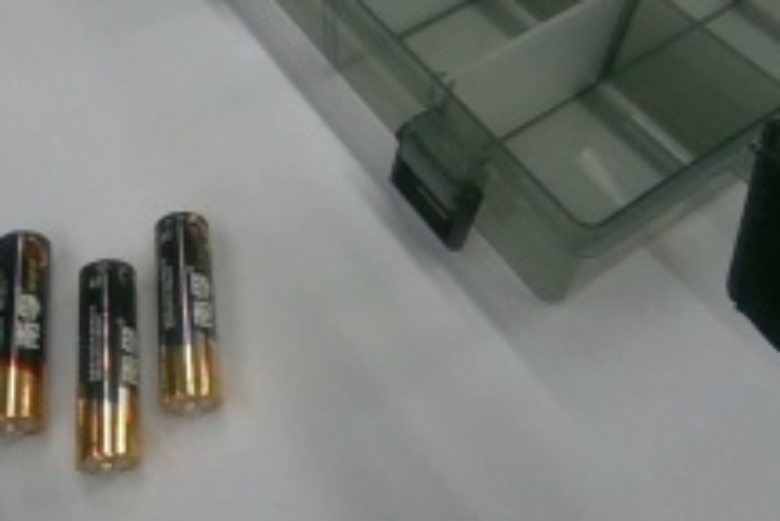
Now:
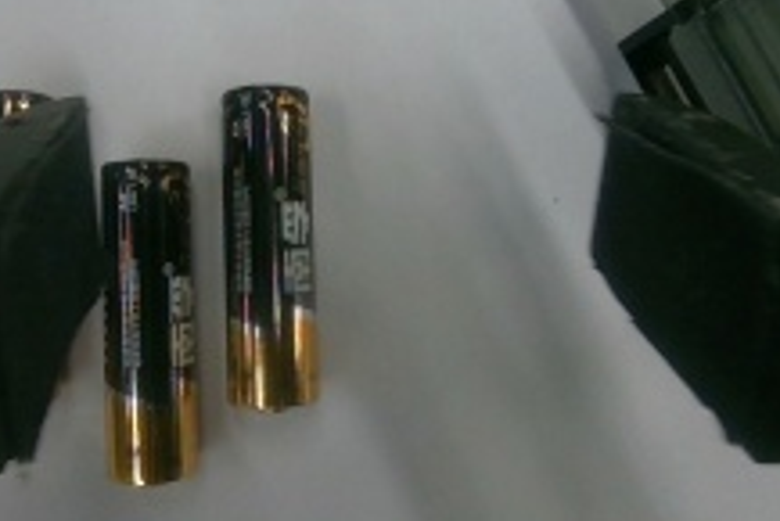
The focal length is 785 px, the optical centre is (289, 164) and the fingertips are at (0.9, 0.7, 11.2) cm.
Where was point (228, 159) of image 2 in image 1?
[157, 258]
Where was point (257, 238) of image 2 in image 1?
[175, 297]
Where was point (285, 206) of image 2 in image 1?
[193, 276]
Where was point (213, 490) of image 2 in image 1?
[147, 487]
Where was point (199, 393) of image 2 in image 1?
[138, 403]
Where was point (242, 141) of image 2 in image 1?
[166, 245]
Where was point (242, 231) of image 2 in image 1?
[166, 294]
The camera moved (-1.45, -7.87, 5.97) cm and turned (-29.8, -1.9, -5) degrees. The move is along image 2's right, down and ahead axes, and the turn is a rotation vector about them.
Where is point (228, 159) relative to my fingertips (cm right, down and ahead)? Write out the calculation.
Same point in image 1: (157, 258)
Lens distortion: small
Without the rotation = (157, 258) rotated by (29.8, 1.9, 5) degrees = (185, -180)
Parallax in y = -180 - 159 = -339 px
Pixels from centre = -180 - 164 = -344 px
Depth = (focal length × move down - pixels from centre × move ahead) / parallax = (785 × (-7.87) - (-344) × 5.97) / (-339) = (-6177.95 - (-2053.68)) / (-339) = -4124.27 / (-339) = 12.2 cm
Right of the camera = (x - centre x) × depth / focal length = (228 - 289) × 12.2 / 785 = -0.9 cm
Down from the camera = (y - centre y) × depth / focal length = (159 - 164) × 12.2 / 785 = -0.1 cm
Offset = (right, down, depth) - fingertips = (-0.9, -0.1, 12.2) - (0.9, 0.7, 11.2) = (-1.8, -0.8, 1.0) cm
Would the fingertips close on that exact spot? maybe
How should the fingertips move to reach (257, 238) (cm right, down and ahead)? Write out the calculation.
Same point in image 1: (175, 297)
Lens distortion: small
Without the rotation = (175, 297) rotated by (29.8, 1.9, 5) degrees = (204, -134)
Parallax in y = -134 - 238 = -372 px
Pixels from centre = -134 - 164 = -298 px
Depth = (focal length × move down - pixels from centre × move ahead) / parallax = (785 × (-7.87) - (-298) × 5.97) / (-372) = (-6177.95 - (-1779.06)) / (-372) = -4398.89 / (-372) = 11.8 cm
Right of the camera = (x - centre x) × depth / focal length = (257 - 289) × 11.8 / 785 = -0.5 cm
Down from the camera = (y - centre y) × depth / focal length = (238 - 164) × 11.8 / 785 = 1.1 cm
Offset = (right, down, depth) - fingertips = (-0.5, 1.1, 11.8) - (0.9, 0.7, 11.2) = (-1.4, 0.4, 0.6) cm
Would the fingertips close on that exact spot? yes
